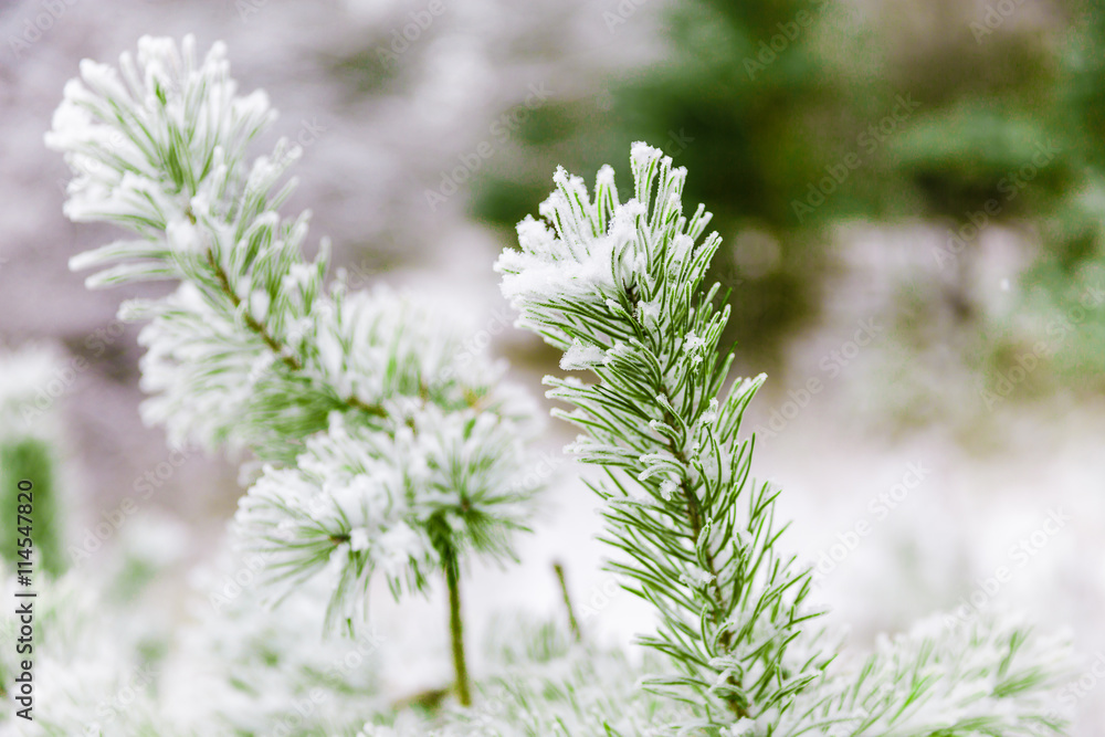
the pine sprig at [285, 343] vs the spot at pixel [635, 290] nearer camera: The spot at pixel [635, 290]
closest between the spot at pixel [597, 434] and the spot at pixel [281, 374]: The spot at pixel [597, 434]
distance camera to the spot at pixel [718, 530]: 27.4cm
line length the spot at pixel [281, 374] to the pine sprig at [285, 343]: 1.3cm
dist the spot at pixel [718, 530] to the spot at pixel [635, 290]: 9.1cm
